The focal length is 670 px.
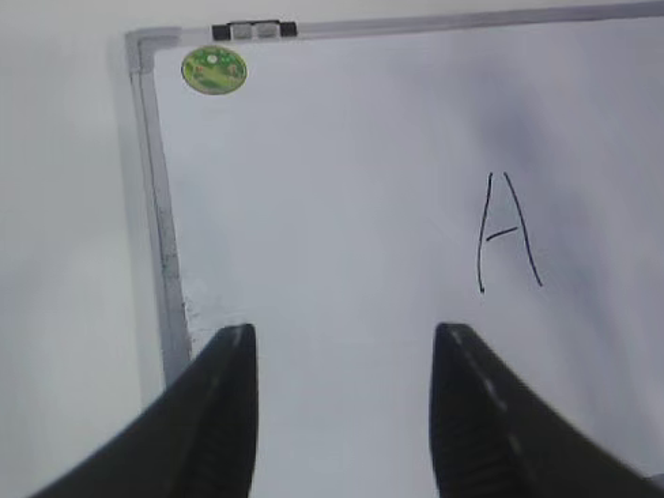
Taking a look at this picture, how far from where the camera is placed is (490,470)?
0.284 ft

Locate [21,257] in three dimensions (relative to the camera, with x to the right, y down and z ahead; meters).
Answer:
(-0.213, 0.006, 0.465)

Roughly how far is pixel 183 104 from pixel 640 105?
1.367 ft

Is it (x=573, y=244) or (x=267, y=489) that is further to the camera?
(x=573, y=244)

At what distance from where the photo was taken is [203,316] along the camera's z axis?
1.517ft

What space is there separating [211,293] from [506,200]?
0.818 ft

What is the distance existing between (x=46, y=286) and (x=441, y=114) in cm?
34.2

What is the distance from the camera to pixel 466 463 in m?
0.10

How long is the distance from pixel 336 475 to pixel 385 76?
1.099ft

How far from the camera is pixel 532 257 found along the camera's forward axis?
52.6cm

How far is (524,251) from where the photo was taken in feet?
1.73

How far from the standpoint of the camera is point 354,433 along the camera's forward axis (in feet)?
1.46

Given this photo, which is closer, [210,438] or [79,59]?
[210,438]

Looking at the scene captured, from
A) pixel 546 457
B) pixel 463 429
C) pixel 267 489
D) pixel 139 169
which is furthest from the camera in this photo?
pixel 139 169

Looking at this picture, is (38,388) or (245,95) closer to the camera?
(38,388)

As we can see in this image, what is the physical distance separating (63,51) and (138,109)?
0.09 m

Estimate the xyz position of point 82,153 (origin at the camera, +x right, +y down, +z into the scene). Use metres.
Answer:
(-0.190, -0.073, 0.509)

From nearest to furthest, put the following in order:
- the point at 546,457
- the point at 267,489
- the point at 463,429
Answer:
the point at 546,457
the point at 463,429
the point at 267,489

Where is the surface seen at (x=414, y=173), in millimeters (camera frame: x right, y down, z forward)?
(67, -62, 543)

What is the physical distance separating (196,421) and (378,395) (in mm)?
382

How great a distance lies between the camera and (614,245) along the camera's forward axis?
0.54 meters

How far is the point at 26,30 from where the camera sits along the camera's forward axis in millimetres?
552

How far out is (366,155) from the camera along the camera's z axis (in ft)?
1.78
